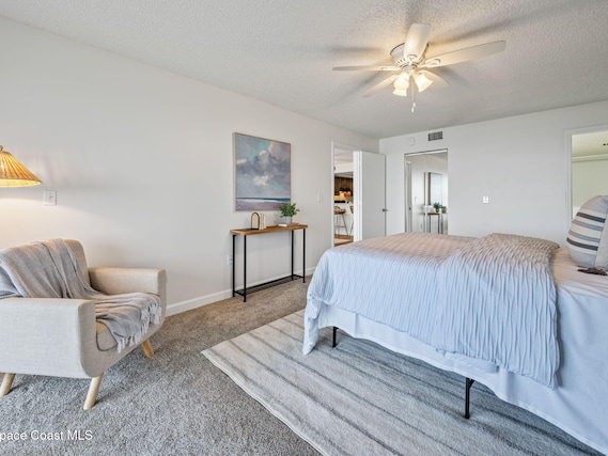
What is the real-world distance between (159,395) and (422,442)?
1.39 metres

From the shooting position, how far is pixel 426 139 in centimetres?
493

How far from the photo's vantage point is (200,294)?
2.96 m

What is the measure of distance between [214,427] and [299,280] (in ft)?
8.62

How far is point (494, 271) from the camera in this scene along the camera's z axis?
1.42 metres

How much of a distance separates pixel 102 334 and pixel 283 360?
1123 millimetres

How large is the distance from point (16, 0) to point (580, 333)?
3526 mm

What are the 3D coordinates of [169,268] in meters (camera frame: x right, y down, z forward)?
(-1.35, 0.40, 2.71)

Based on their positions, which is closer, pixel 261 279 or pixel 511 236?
pixel 511 236

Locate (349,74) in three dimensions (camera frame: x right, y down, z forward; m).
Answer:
(0.43, -1.49, 2.73)

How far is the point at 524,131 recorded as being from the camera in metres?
4.12

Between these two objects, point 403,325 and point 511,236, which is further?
point 511,236

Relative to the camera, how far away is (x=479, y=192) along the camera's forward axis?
450cm

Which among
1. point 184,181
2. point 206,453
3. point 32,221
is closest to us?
point 206,453

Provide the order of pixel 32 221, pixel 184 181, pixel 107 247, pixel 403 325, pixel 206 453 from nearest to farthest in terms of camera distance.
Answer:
pixel 206 453 < pixel 403 325 < pixel 32 221 < pixel 107 247 < pixel 184 181

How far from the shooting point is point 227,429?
1.35 m

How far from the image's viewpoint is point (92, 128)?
2194 millimetres

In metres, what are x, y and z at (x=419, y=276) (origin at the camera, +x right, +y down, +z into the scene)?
(0.65, 0.27, 1.62)

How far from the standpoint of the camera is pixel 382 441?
1316 mm

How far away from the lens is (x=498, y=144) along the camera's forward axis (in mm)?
4308

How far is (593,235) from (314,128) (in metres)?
3.31

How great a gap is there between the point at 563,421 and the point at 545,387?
0.14m

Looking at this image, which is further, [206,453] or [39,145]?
[39,145]
